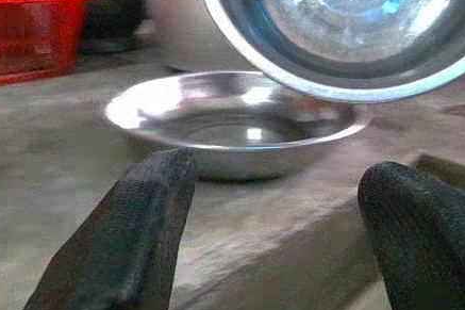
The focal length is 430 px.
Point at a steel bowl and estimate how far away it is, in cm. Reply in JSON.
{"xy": [249, 128], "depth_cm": 30.9}
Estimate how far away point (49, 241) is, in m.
0.19
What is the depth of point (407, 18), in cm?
21.1
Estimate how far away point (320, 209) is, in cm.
21.8
